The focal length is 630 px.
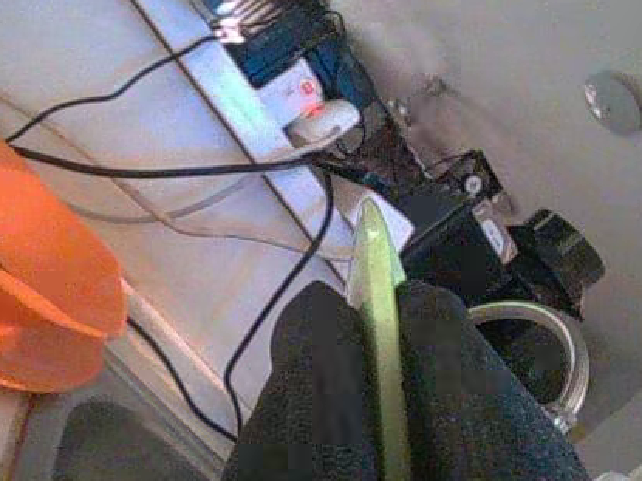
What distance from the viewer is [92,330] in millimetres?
355

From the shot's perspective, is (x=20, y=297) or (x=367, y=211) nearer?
(x=367, y=211)

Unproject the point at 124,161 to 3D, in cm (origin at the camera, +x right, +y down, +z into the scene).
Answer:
(-16.4, -6.5, 52.8)

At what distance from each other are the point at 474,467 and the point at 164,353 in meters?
0.563

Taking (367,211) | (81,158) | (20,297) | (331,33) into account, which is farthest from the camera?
(331,33)

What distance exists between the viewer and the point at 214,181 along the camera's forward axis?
0.553m

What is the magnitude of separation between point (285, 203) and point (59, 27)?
23.1 centimetres

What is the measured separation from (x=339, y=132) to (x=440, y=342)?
512 mm

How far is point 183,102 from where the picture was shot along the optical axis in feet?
1.741

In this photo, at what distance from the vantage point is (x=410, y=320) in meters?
0.082

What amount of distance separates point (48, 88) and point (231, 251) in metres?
0.206

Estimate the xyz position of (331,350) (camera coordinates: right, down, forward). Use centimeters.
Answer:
(0.1, 1.3, 7.5)

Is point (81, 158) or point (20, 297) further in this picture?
point (81, 158)

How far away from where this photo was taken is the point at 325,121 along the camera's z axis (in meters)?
0.580

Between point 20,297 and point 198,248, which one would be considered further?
point 198,248

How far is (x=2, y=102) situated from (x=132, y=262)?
0.168 meters

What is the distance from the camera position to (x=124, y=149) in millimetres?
525

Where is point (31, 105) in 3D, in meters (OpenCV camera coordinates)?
(-0.228, -0.106, 0.498)

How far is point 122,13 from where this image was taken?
501mm

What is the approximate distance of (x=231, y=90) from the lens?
531 millimetres

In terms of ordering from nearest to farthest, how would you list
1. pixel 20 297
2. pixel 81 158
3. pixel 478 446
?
1. pixel 478 446
2. pixel 20 297
3. pixel 81 158

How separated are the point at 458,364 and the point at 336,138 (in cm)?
52.0

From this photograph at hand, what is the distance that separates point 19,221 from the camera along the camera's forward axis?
0.421 metres
